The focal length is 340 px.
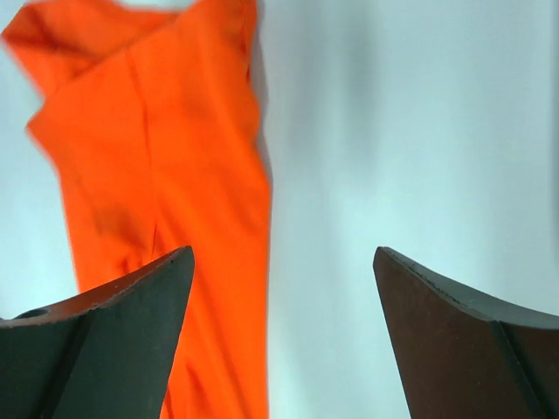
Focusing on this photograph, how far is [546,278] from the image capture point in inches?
10.16

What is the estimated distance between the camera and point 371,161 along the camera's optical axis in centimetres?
26.8

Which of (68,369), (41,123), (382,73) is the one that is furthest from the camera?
(41,123)

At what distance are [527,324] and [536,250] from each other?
24.7 cm

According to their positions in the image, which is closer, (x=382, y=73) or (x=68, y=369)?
(x=68, y=369)

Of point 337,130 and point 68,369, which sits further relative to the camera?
point 337,130

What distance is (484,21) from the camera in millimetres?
226

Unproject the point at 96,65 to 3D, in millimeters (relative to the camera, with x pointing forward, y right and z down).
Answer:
(293, -160, -120)

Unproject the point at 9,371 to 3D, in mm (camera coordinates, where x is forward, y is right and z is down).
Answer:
(54, -44, 28)

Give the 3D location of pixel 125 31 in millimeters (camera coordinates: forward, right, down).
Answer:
(285, -131, -145)

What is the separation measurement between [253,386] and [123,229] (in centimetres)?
20.9

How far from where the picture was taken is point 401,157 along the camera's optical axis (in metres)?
0.262

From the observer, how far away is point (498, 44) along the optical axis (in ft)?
0.746

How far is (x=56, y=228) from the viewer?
14.42 inches

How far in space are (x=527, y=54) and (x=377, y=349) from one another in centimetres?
26.2

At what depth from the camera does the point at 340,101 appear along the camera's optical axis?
26.2cm

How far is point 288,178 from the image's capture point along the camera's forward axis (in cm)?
28.8

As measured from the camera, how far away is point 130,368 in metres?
0.092

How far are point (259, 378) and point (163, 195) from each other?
21.0cm

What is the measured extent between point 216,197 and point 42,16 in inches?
8.67

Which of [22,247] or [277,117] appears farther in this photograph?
[22,247]

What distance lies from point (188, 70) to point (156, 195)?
117 millimetres

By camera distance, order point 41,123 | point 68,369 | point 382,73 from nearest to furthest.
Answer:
point 68,369 < point 382,73 < point 41,123
